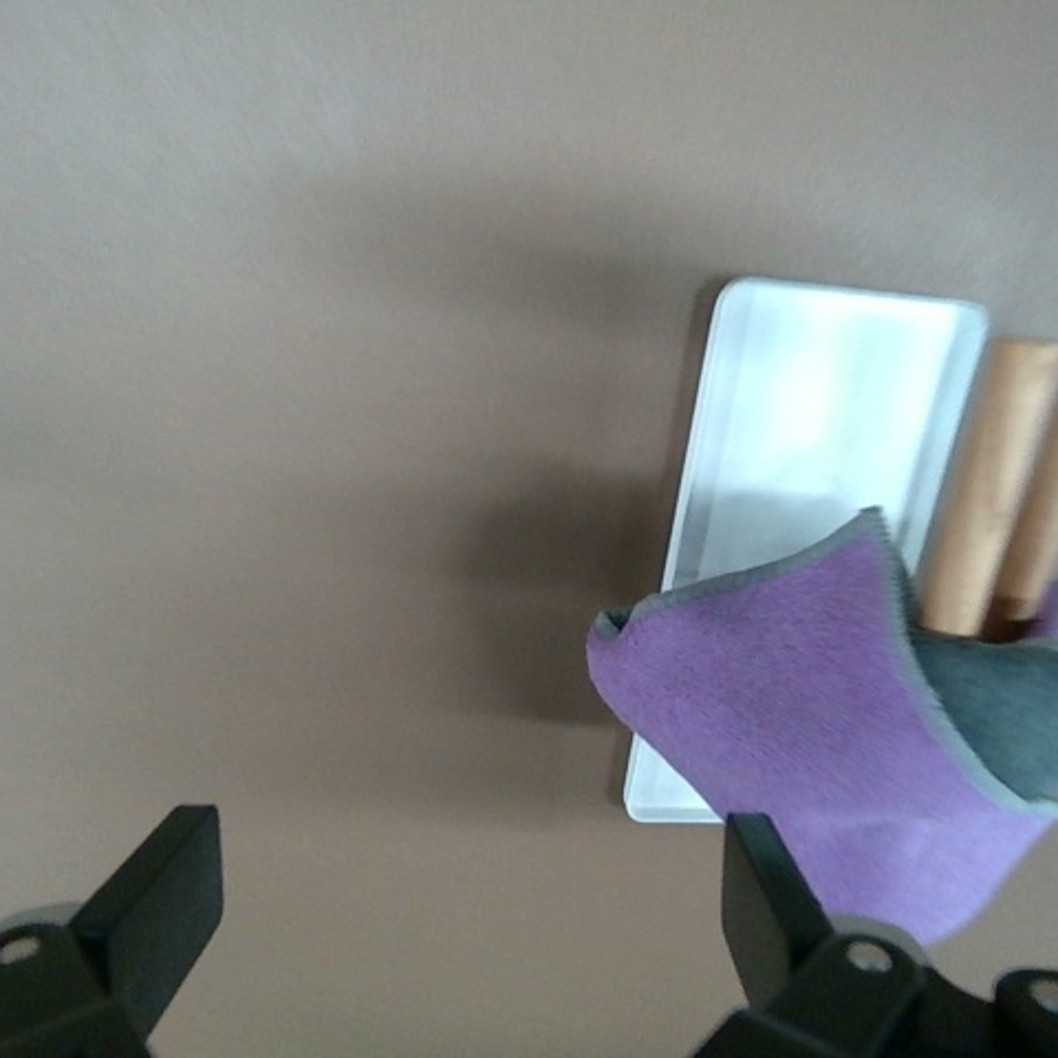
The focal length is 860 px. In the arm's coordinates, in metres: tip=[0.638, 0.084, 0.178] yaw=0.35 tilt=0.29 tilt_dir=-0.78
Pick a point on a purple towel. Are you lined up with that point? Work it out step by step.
Purple towel: pixel (774, 684)
Going straight down, the gripper lands at: (442, 539)
Error right in the image: about 0.091 m
Error up in the image: about -0.011 m
Image right, in the arm's axes = (cos(yaw), sin(yaw)) = (cos(0.35), sin(0.35)) = (0.939, 0.343)
Image up, in the arm's axes = (-sin(yaw), cos(yaw)) = (-0.343, 0.939)
Move = error right * image right + error up * image up = 0.091 * (0.939, 0.343) + (-0.011) * (-0.343, 0.939) = (0.089, 0.021) m
New position = tip + move = (0.638, 0.084) + (0.089, 0.021) = (0.727, 0.105) m
Length of the move = sqrt(0.089^2 + 0.021^2) = 0.091 m
Lined up (within 0.02 m)? 0.091 >= 0.02, so no
